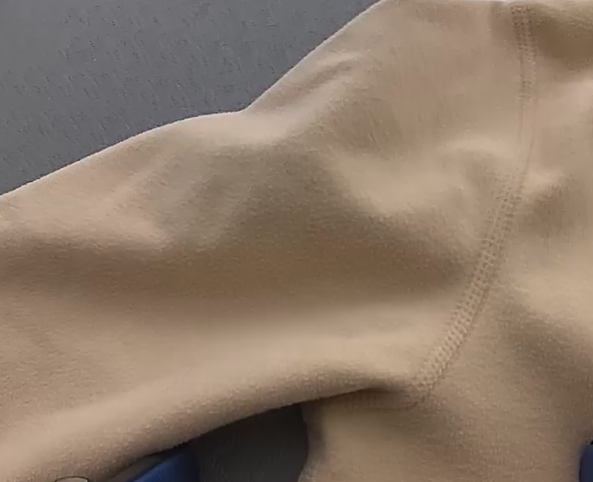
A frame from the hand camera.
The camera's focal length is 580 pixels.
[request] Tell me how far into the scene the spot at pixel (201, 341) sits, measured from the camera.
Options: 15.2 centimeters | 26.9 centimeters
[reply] 15.2 centimeters
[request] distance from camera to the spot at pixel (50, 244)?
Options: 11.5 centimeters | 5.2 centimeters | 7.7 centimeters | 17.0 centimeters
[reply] 17.0 centimeters
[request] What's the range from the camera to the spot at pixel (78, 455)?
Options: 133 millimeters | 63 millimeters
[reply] 133 millimeters
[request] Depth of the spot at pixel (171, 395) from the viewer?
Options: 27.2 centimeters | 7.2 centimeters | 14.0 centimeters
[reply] 14.0 centimeters
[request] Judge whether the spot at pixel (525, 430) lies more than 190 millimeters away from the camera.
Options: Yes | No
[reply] No
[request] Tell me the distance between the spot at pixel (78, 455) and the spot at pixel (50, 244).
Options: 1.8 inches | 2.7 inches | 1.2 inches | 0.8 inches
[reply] 2.7 inches
